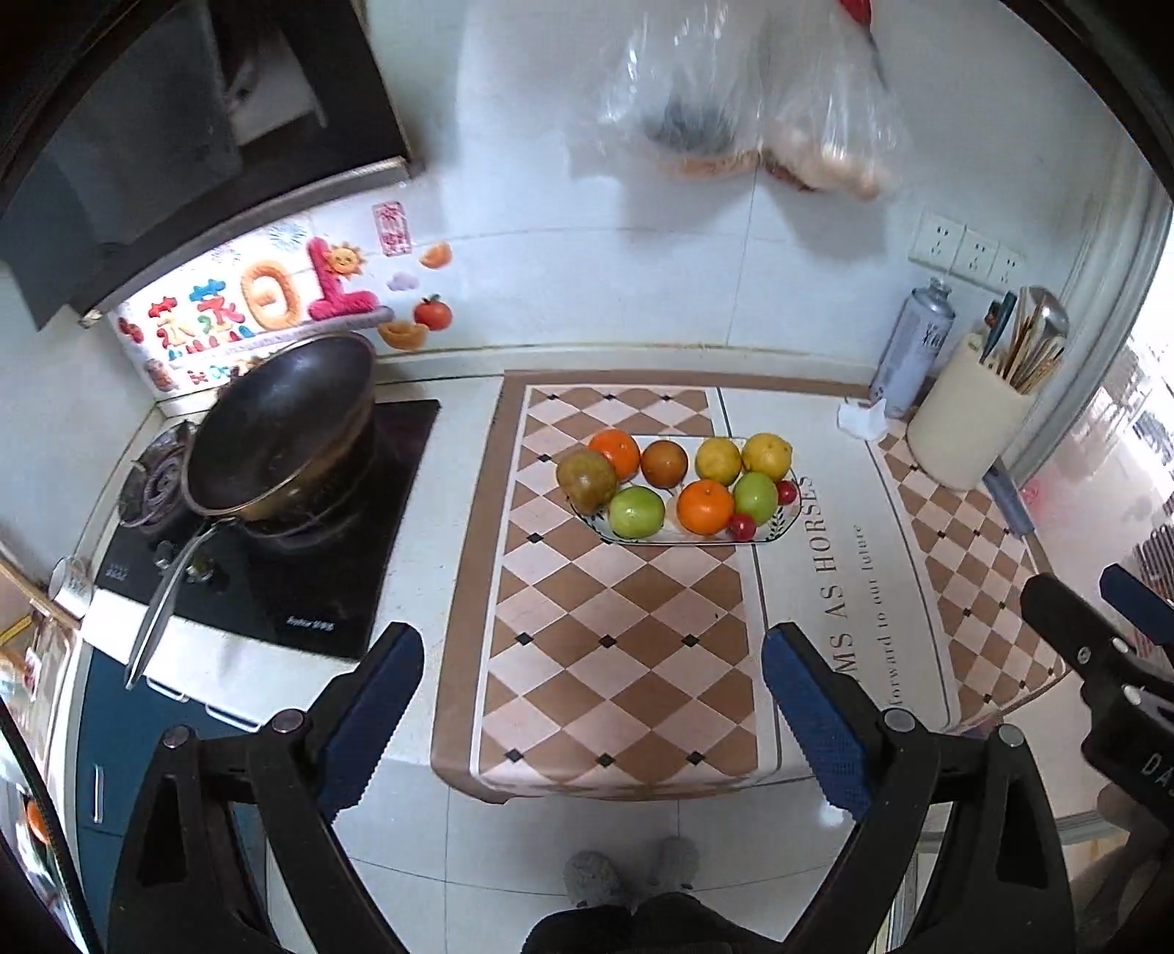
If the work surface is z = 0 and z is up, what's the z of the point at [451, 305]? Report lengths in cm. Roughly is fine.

Its height is 13 cm.

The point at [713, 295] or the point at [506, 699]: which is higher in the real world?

It's the point at [713, 295].

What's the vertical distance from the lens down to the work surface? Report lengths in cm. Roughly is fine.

It's 43 cm up.

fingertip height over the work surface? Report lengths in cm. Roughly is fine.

The tips are 31 cm up.

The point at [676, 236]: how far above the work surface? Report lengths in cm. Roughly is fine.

It's 23 cm up.

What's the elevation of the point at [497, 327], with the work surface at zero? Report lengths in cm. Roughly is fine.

It's 8 cm up.

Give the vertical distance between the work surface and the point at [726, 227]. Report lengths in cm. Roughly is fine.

Its height is 25 cm.

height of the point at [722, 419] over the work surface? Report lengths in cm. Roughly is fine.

It's 0 cm up.

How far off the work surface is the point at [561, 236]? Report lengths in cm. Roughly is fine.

It's 22 cm up.

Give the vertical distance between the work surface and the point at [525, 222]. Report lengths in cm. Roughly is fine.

Its height is 25 cm.

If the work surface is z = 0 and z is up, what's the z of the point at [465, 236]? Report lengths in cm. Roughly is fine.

Its height is 24 cm.

